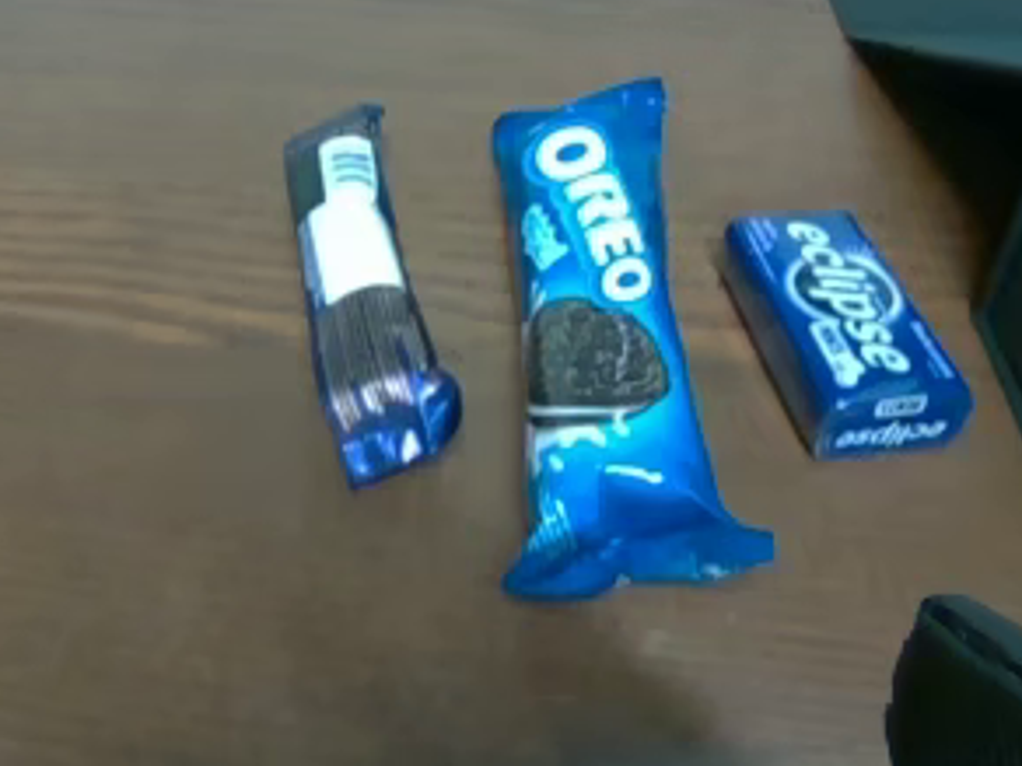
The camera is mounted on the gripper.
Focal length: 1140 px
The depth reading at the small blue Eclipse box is 0.29 m.
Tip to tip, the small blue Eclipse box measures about 0.08 m.
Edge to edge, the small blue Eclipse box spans 0.04 m.
